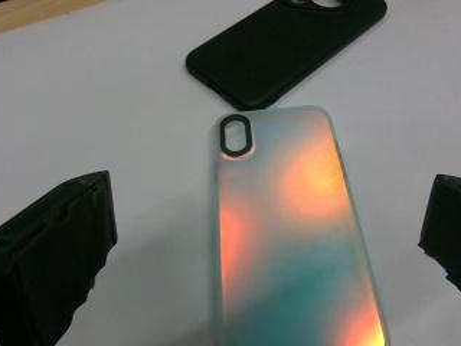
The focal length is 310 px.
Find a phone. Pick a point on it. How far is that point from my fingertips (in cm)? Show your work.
Where the fingertips would meet: at (265, 194), depth: about 11.4 cm
Phone: at (297, 296), depth: about 14.8 cm
Forward = object depth - fingertip depth = 14.8 - 11.4 = 3.4 cm
Right of the fingertips: about 1.8 cm
Down from the fingertips: about 5.1 cm
Straight-line distance = sqrt(forward^2 + right^2 + down^2) = sqrt(3.4^2 + 1.8^2 + 5.1^2) = 6.4 cm
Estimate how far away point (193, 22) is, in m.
0.269
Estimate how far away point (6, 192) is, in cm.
19.2
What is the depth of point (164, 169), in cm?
19.4
